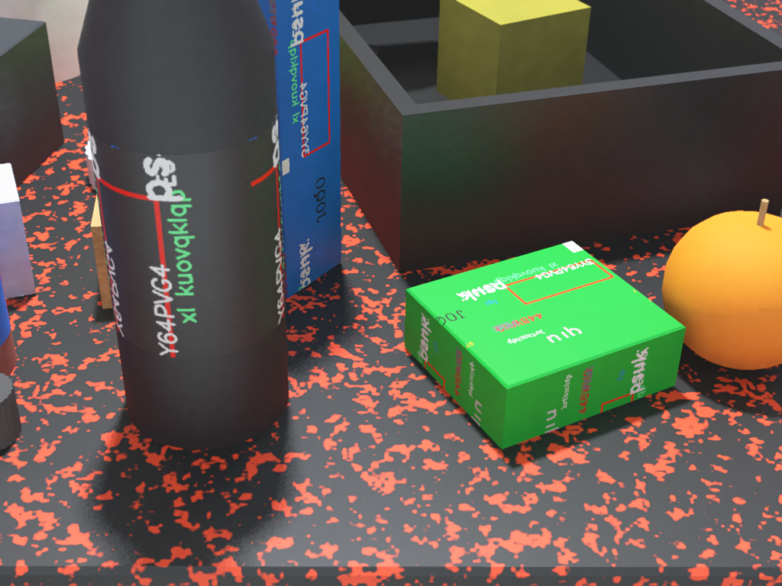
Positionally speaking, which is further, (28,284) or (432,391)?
(28,284)

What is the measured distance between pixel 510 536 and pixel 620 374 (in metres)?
0.081

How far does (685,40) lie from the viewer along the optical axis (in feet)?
2.006

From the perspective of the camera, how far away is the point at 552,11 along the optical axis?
2.008 ft

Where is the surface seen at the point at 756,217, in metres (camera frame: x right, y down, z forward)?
(0.137, -0.028, 0.435)

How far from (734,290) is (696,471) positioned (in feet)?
0.221

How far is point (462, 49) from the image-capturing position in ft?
2.073

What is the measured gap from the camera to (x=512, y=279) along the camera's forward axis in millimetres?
451

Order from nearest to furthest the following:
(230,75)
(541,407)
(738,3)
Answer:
(230,75) → (541,407) → (738,3)

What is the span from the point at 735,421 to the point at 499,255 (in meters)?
0.138

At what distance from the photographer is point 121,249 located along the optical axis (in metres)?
0.371

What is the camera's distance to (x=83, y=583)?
0.362 meters

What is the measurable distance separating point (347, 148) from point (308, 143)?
99 mm

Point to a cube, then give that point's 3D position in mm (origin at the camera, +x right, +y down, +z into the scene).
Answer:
(510, 46), at (62, -129, 604)

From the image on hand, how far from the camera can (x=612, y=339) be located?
0.418 meters

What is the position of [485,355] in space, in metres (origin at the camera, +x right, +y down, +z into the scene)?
(0.033, 0.022, 0.409)

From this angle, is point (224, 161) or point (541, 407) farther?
point (541, 407)

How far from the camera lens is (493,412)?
1.336 ft
